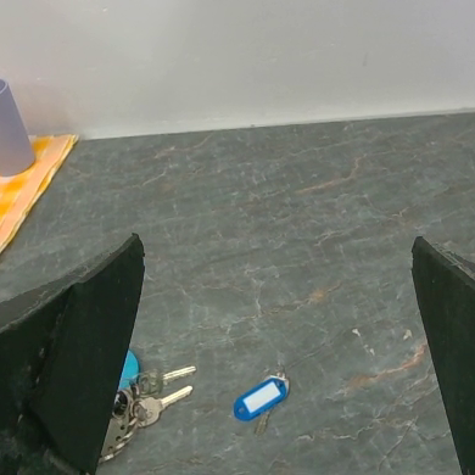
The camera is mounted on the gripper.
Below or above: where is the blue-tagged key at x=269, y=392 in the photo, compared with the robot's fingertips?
below

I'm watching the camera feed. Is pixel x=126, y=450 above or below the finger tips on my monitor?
below

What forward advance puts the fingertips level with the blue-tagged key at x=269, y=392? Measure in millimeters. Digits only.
48

